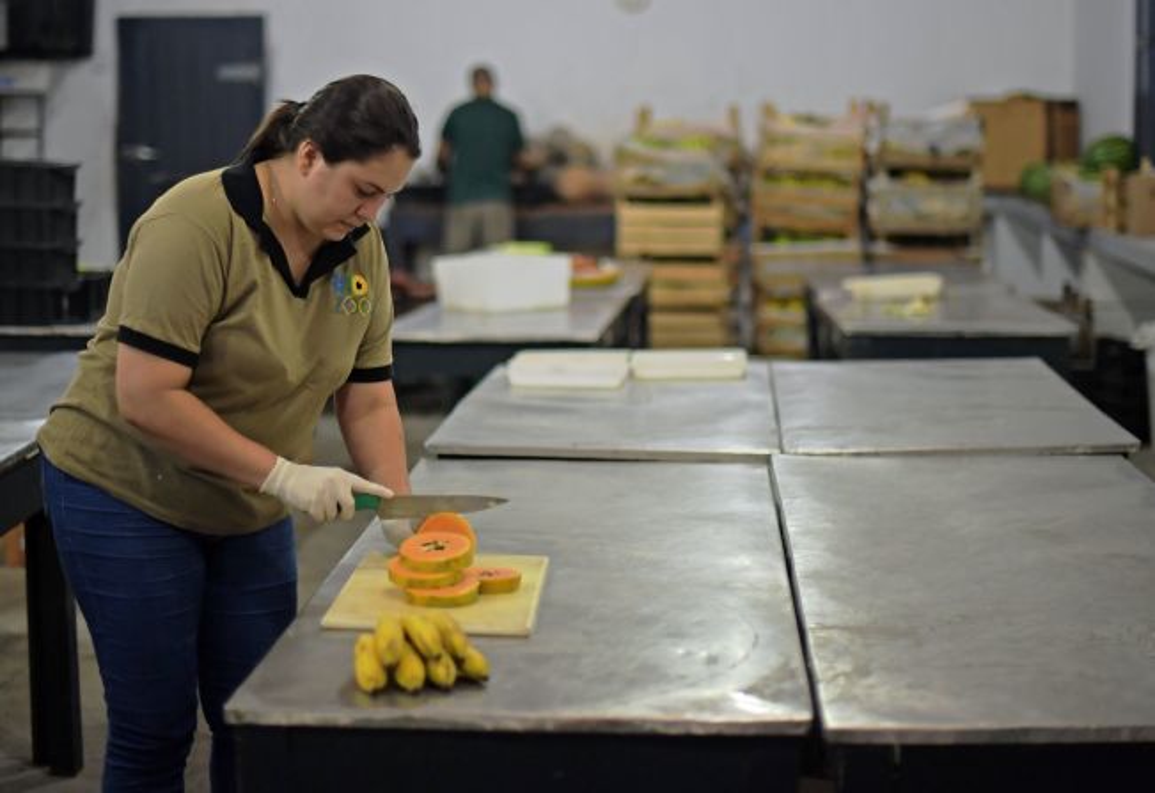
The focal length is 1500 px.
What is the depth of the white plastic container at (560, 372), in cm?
373.2
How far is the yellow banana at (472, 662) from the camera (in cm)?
172.8
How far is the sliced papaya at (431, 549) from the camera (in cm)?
202.3
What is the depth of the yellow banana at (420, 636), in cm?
173.0
